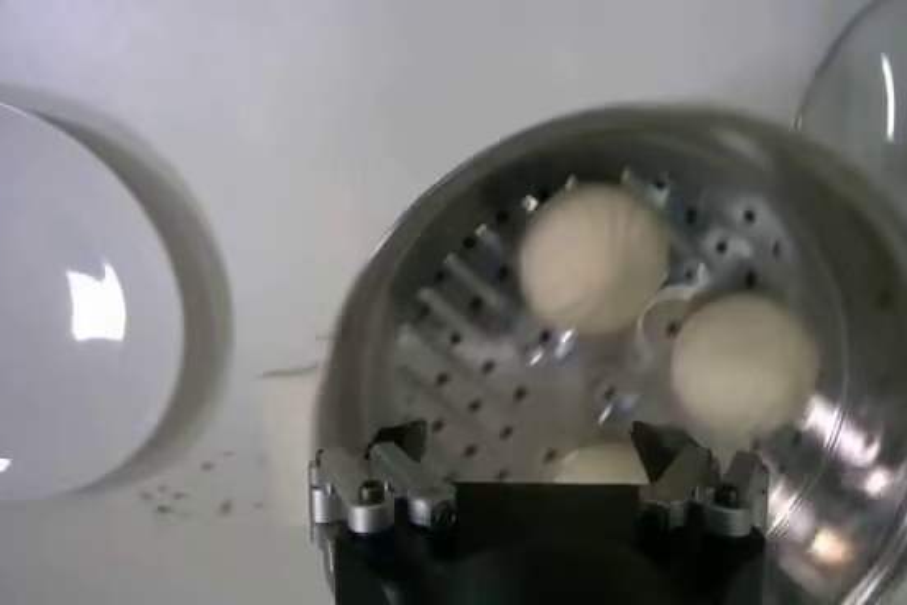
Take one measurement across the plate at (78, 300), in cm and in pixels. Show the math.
True size ≈ 27.9 cm
Edge pixels: (78, 143), (78, 487)
Size in pixels = 487 - 143 = 344 px
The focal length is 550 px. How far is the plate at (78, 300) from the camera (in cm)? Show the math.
Depth = focal length * true size / size in pixels = 550 * 27.9 / 344 = 44.6 cm
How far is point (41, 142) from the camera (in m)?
0.398
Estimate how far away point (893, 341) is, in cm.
28.1
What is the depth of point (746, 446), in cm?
32.8
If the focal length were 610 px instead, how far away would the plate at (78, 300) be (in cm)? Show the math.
Depth = focal length * true size / size in pixels = 610 * 27.9 / 344 = 49.5 cm
